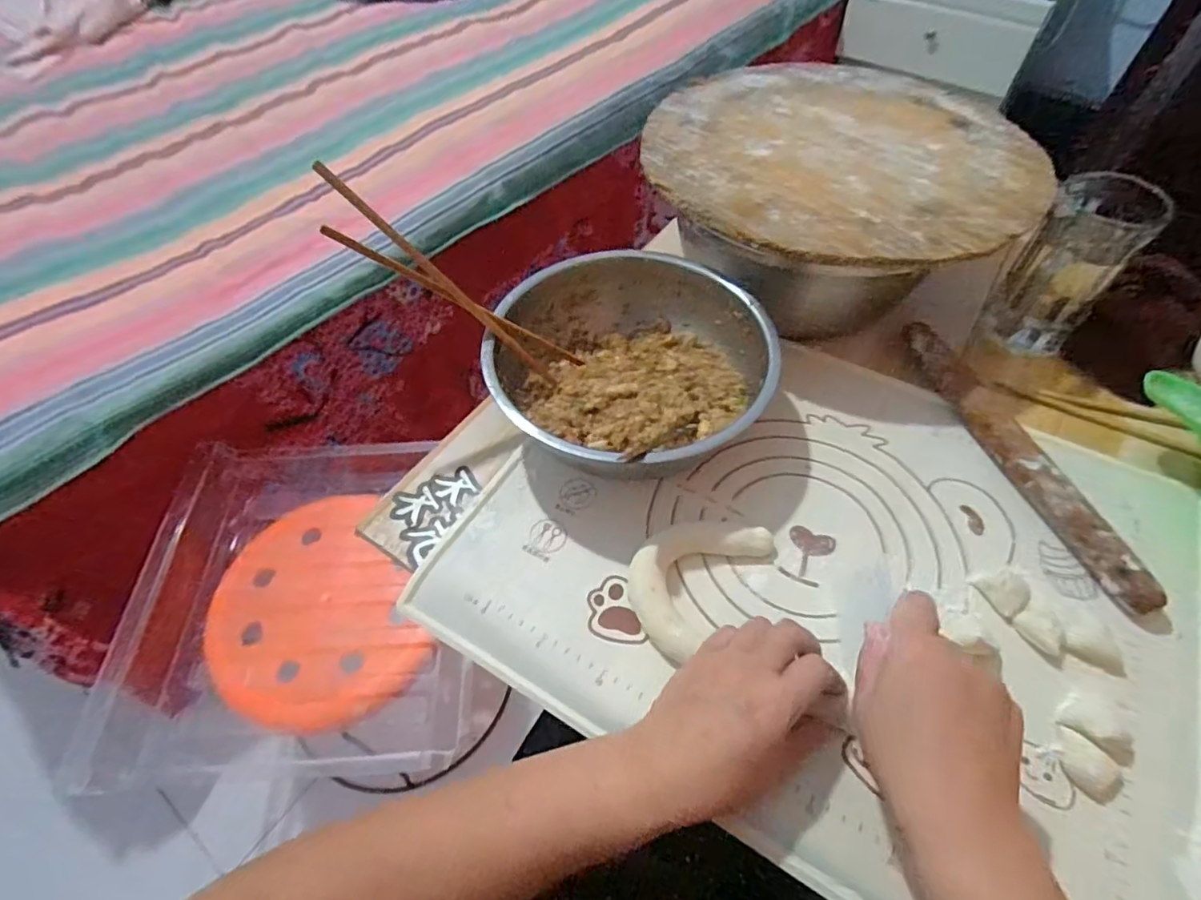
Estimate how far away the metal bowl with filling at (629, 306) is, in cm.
49.3
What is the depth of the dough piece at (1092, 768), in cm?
34.2
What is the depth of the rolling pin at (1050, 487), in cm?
46.2
